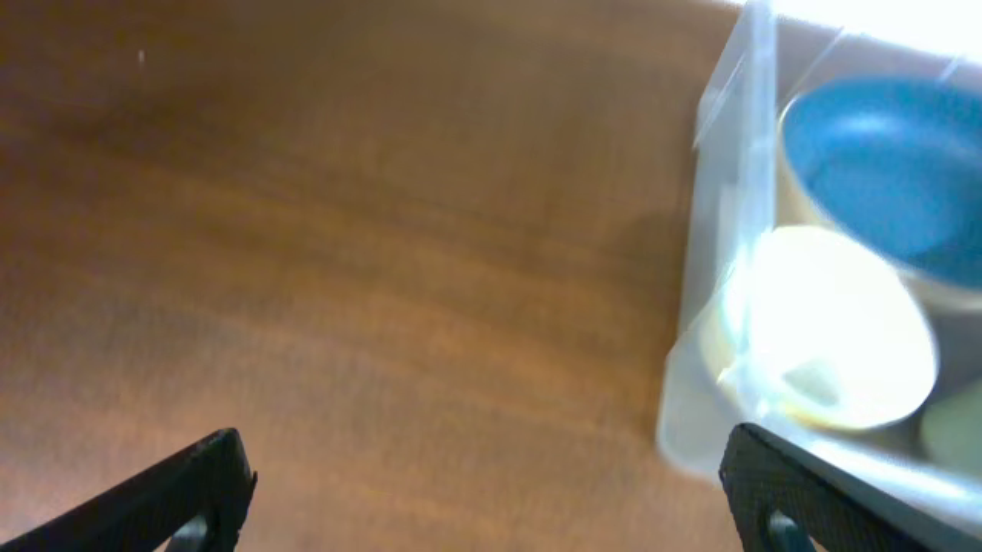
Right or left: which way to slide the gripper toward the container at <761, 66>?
right
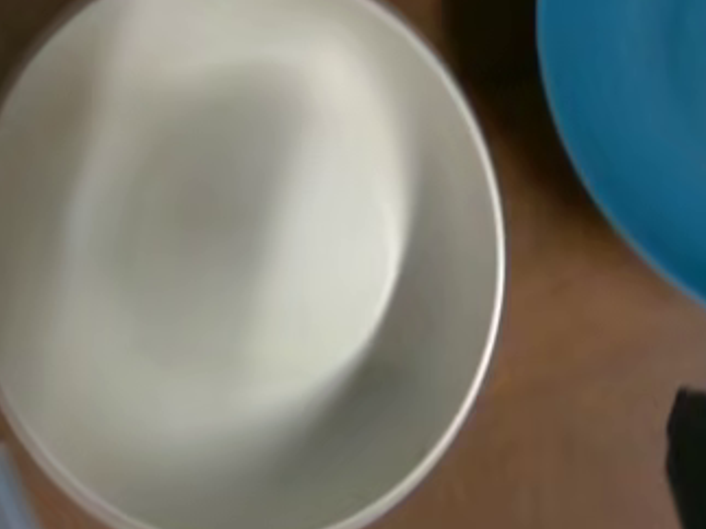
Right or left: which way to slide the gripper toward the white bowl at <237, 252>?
left
